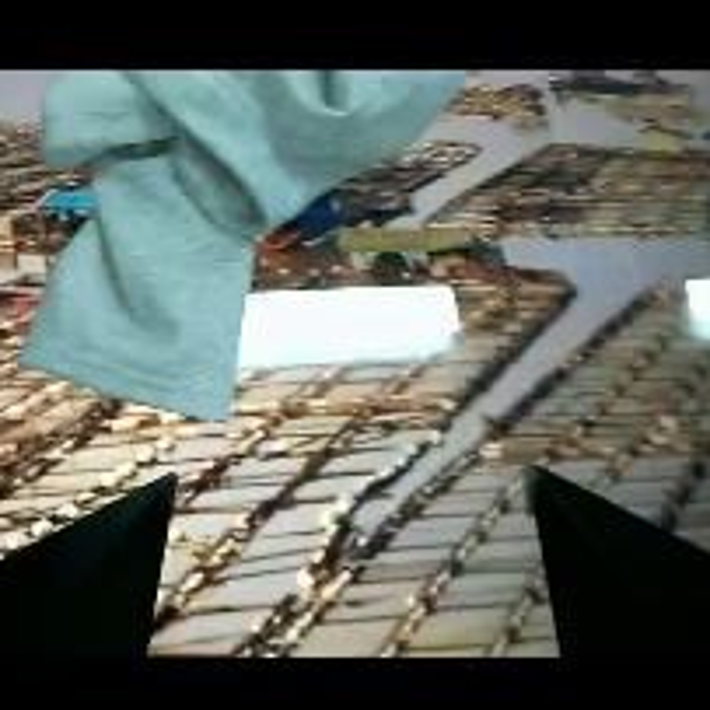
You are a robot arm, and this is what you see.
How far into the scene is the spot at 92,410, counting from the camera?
Close to 39.0 cm.

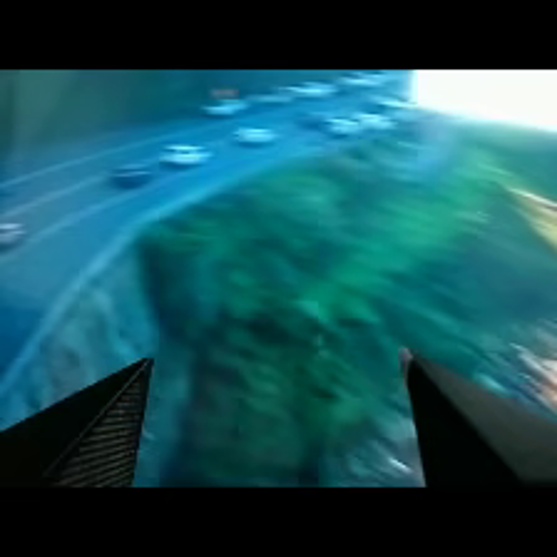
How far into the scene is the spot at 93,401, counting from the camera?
Close to 9.7 cm.

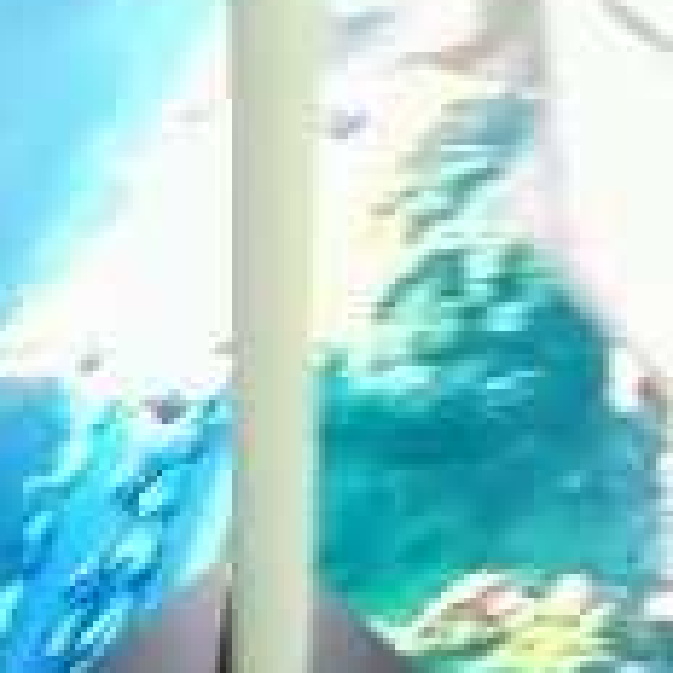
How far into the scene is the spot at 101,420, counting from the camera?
Close to 41.9 cm.

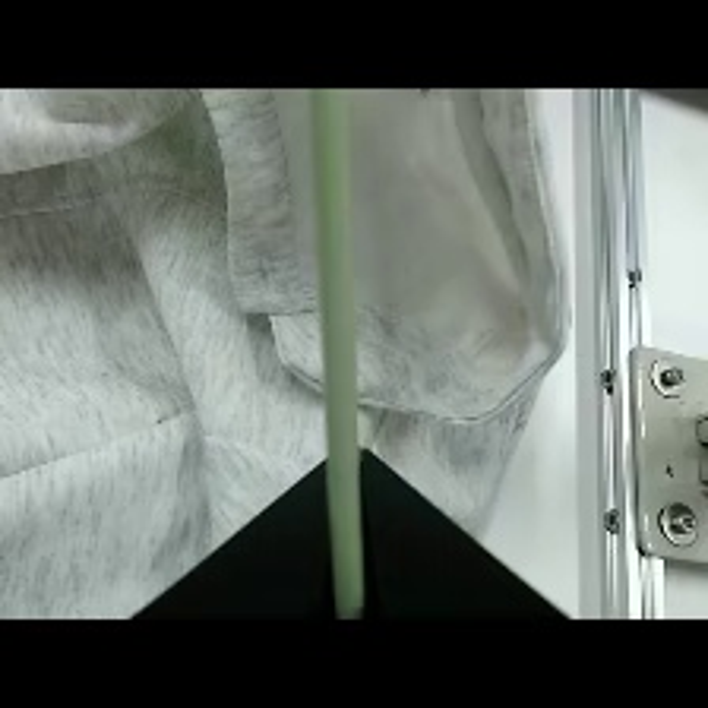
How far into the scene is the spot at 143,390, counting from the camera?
Close to 26.4 cm.

